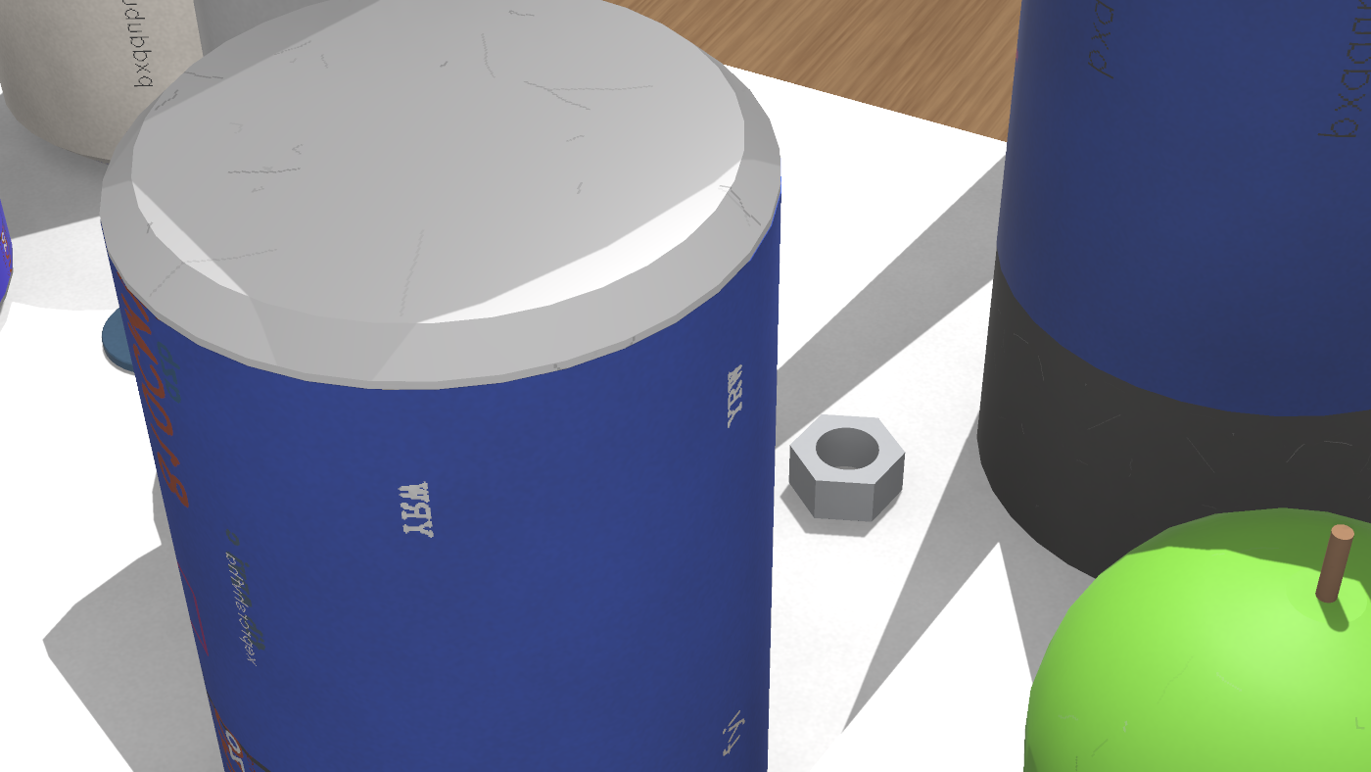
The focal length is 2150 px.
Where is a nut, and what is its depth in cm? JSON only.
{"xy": [846, 450], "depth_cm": 35.2}
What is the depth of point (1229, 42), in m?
0.269
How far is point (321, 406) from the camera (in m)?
0.211
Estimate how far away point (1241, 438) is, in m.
0.306
